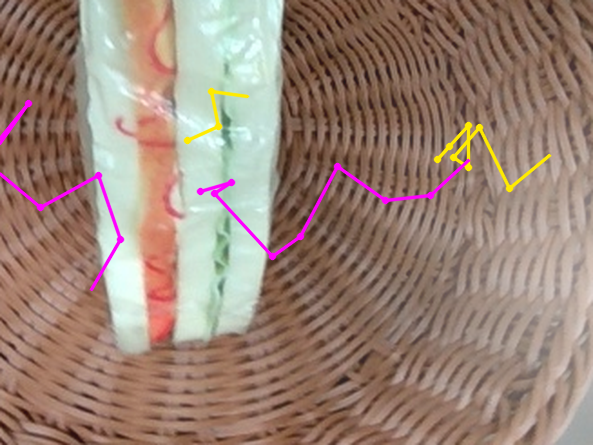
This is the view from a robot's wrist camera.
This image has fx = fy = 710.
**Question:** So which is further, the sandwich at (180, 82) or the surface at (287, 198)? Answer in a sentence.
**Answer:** Of the sandwich at (180, 82) and the surface at (287, 198), the more remote from the camera is the surface at (287, 198).

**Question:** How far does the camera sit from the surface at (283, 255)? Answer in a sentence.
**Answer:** Judging by eye, the surface at (283, 255) is 26.1 cm from the camera.

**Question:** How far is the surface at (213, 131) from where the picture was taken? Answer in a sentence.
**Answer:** Seen from the camera, the surface at (213, 131) lies at a depth of 18.4 cm.

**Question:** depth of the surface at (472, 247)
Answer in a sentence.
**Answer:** From the lens, the surface at (472, 247) is about 27.5 cm away.

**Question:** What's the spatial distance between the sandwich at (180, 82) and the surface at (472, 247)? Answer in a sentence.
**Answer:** The sandwich at (180, 82) and the surface at (472, 247) are 14.6 cm apart.

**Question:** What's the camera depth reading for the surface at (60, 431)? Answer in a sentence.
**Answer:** The distance between the lens and the surface at (60, 431) is 23.1 cm.

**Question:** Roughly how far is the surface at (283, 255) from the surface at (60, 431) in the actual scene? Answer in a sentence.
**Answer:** The direct distance between the surface at (283, 255) and the surface at (60, 431) works out to 9.9 cm.

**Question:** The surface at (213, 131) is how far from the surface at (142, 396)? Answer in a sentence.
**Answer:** In the real scene, the surface at (142, 396) and the surface at (213, 131) are separated by 10.7 cm, point to point.

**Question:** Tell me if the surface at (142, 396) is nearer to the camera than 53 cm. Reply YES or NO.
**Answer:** YES.

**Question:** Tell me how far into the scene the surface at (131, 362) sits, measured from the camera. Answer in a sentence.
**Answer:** The surface at (131, 362) has a depth from the camera of 24.3 cm.

